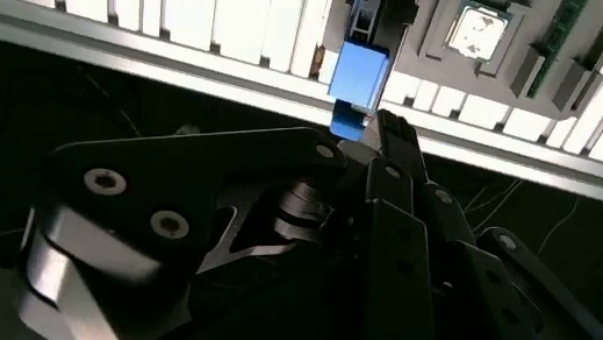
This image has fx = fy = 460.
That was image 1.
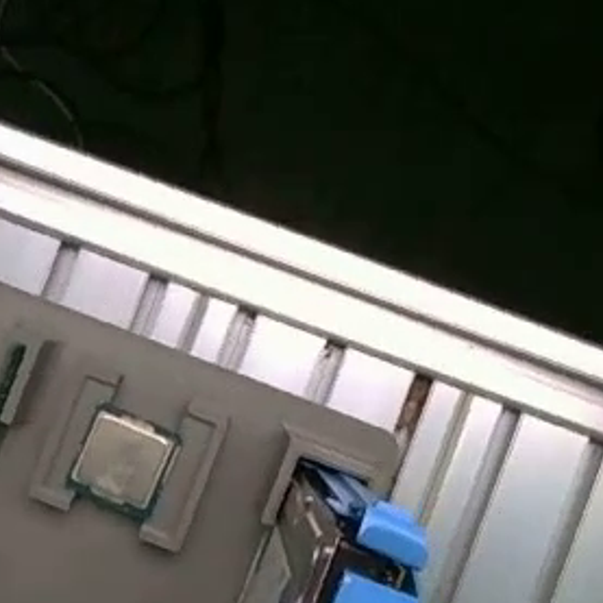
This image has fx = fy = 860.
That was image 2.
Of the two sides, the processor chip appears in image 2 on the left.
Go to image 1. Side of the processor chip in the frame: right.
